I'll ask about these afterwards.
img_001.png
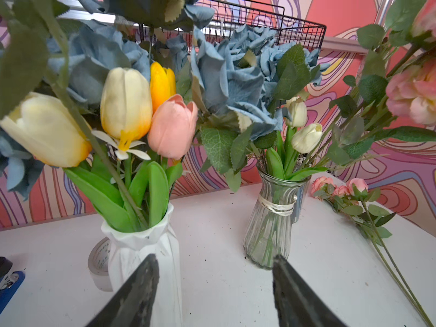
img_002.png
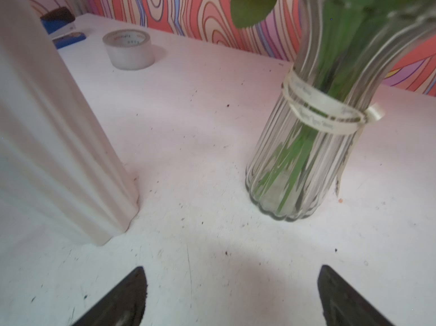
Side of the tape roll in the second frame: left.
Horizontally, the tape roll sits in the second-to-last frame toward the left.
